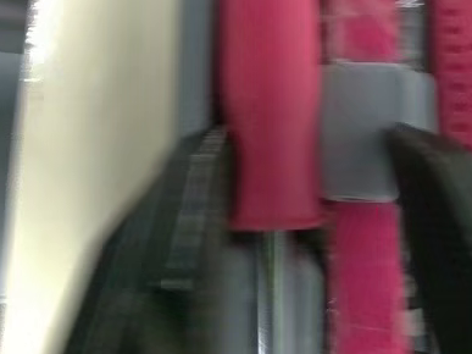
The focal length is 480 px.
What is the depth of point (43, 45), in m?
0.13
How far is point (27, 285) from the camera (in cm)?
12.2
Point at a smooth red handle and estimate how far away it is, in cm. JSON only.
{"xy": [271, 50], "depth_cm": 10.1}
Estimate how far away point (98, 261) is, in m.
0.06
